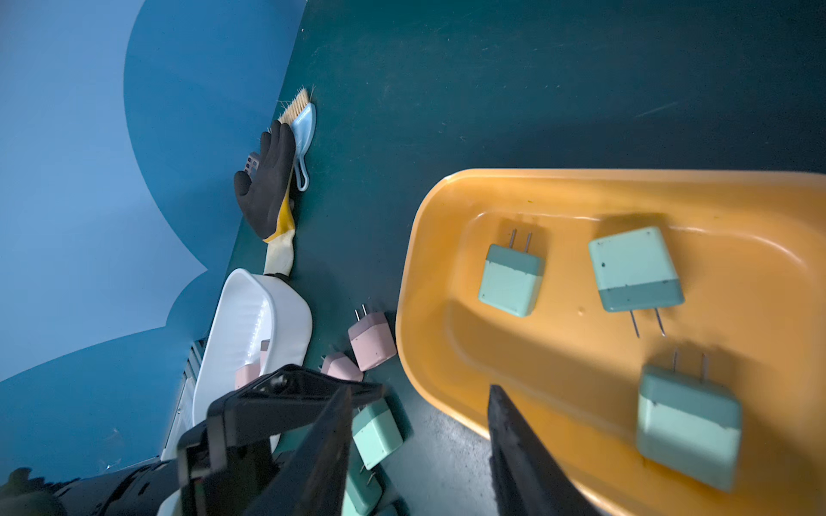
**Question:** Am I, at my fingertips, closer than 400 millimeters to the teal-blue plug near column 638, row 282? Reply YES or NO.
**Answer:** YES

**Question:** Could you work out how far sideways the hand needs to shift to line up with the pink plug near column 371, row 337? A rough figure will do. Tell me briefly.
**Answer:** 49 millimeters left or so.

**Question:** Along the gripper's pointing direction, how far is the fingertip plane from the pink plug near column 371, row 337? A rough figure will do. Tell me briefly.
**Answer:** Approximately 170 millimeters.

